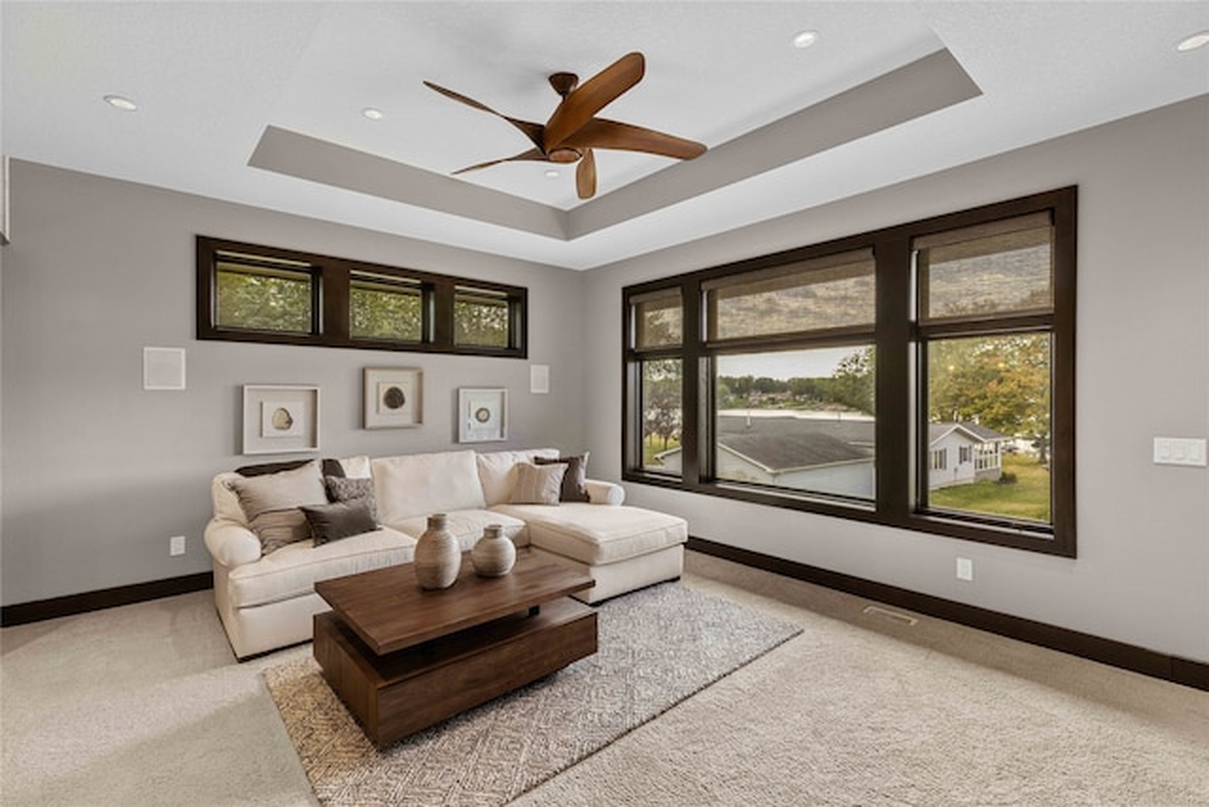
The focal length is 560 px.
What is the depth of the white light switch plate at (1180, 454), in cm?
260.9
